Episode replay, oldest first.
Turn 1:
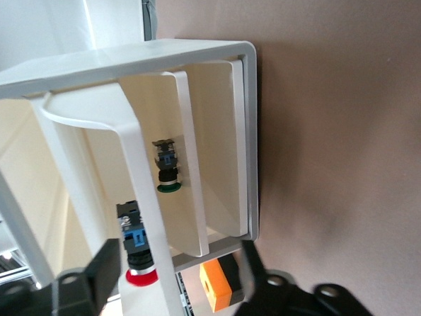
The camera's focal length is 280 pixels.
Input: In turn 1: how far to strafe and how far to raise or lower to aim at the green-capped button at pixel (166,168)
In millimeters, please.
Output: Left: 36mm, up: 21mm.
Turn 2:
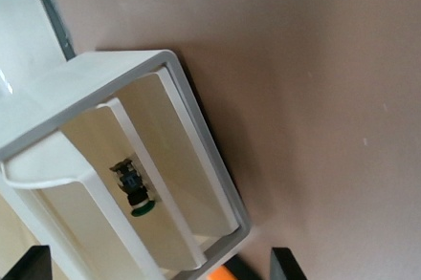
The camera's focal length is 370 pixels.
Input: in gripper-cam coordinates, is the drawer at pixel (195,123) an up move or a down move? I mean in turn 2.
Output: Up.
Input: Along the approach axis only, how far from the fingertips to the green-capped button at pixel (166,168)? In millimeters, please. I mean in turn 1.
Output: 257mm.
